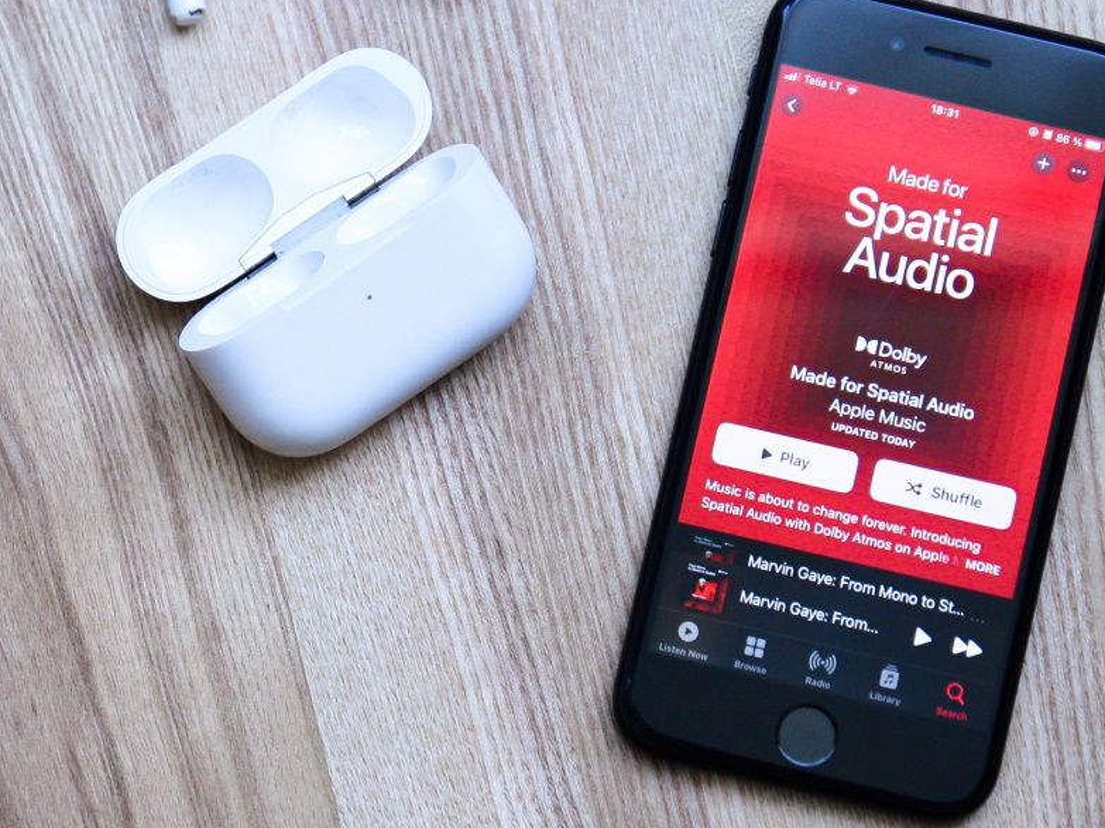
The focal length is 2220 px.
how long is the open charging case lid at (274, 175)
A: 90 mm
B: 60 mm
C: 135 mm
B: 60 mm

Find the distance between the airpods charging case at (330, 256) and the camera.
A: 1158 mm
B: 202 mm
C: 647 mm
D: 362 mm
D: 362 mm

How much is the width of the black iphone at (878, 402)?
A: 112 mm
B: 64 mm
B: 64 mm

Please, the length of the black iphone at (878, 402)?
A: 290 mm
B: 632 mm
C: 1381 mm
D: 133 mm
D: 133 mm

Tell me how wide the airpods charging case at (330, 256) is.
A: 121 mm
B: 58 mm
B: 58 mm

